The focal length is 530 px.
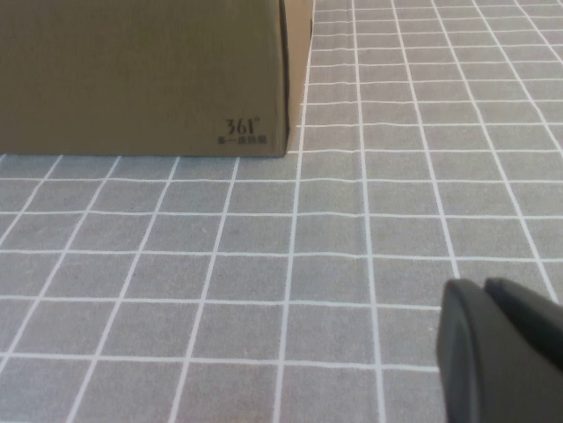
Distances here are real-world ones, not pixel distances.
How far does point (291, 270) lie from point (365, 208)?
75mm

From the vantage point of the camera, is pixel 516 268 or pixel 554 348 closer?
pixel 554 348

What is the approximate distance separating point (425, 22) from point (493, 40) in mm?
84

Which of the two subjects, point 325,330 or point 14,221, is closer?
point 325,330

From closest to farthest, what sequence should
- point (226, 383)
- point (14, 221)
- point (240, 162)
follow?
1. point (226, 383)
2. point (14, 221)
3. point (240, 162)

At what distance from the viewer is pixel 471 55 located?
52.7 centimetres

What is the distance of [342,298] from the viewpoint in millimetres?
297

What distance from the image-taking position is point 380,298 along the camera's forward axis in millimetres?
296

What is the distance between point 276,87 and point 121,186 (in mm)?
135

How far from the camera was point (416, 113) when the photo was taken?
0.450 metres

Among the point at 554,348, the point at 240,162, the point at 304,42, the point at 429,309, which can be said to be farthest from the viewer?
the point at 304,42

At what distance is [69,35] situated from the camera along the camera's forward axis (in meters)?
0.360

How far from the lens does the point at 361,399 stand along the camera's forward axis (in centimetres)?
24.9

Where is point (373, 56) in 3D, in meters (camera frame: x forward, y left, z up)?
(0.541, -0.101, 0.163)

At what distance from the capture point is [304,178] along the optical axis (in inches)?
15.27

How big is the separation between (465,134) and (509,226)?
0.111 meters

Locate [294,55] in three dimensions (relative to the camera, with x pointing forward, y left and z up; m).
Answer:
(0.394, -0.015, 0.120)

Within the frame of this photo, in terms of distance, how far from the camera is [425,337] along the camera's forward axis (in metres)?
0.275

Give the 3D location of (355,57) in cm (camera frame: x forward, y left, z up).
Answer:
(54.2, -8.3, 16.3)

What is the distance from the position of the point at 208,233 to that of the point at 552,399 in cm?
30.7

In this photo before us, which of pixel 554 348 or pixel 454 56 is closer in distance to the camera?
pixel 554 348

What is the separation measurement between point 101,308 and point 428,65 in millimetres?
384

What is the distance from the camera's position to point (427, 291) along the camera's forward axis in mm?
298
